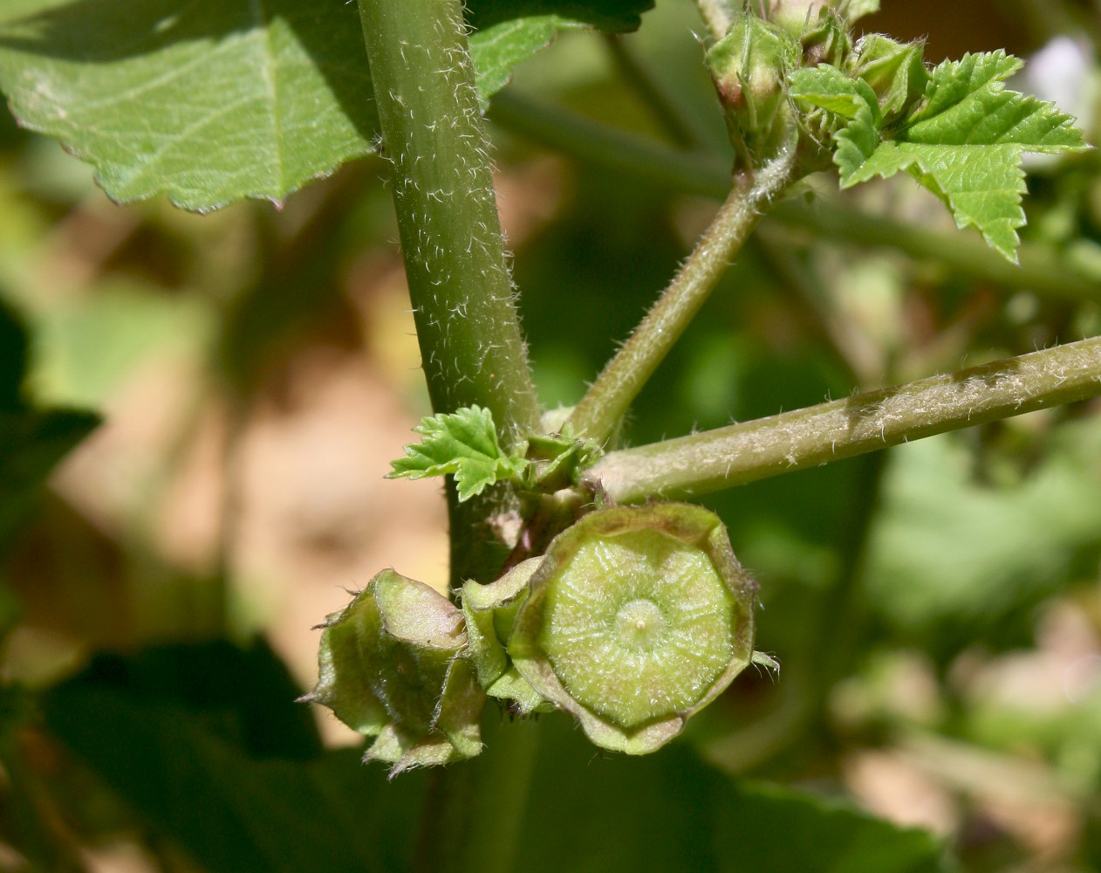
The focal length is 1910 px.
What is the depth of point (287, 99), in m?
0.084
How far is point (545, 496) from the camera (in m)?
0.070
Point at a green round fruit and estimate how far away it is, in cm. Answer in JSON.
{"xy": [637, 621], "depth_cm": 6.6}
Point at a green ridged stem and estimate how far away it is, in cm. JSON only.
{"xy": [680, 301], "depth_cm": 7.1}
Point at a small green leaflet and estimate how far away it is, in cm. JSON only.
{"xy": [947, 139], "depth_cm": 7.0}
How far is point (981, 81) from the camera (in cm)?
7.0
